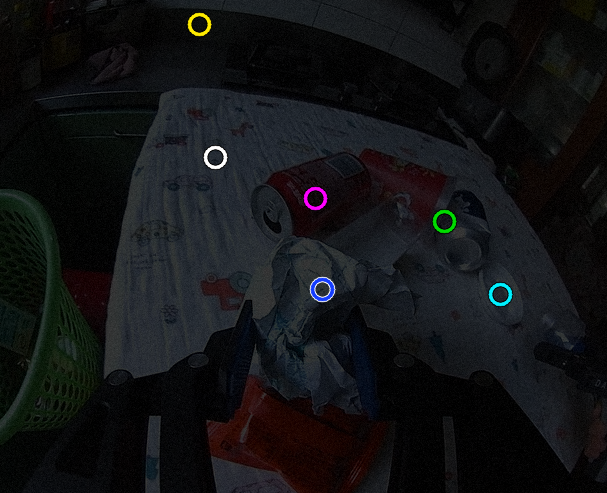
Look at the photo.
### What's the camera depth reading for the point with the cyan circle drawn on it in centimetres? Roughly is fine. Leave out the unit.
30

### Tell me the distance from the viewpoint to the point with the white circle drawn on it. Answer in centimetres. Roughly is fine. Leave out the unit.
30

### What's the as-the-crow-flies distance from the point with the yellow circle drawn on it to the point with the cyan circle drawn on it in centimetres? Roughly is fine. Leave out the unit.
108

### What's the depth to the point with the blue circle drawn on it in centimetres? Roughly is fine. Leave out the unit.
10

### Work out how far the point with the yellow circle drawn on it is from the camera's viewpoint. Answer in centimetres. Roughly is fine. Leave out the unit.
65

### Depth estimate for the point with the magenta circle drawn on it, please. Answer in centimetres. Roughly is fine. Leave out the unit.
22

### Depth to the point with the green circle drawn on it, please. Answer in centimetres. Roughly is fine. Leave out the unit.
30

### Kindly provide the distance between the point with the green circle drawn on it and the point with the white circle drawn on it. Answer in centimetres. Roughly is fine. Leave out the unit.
28

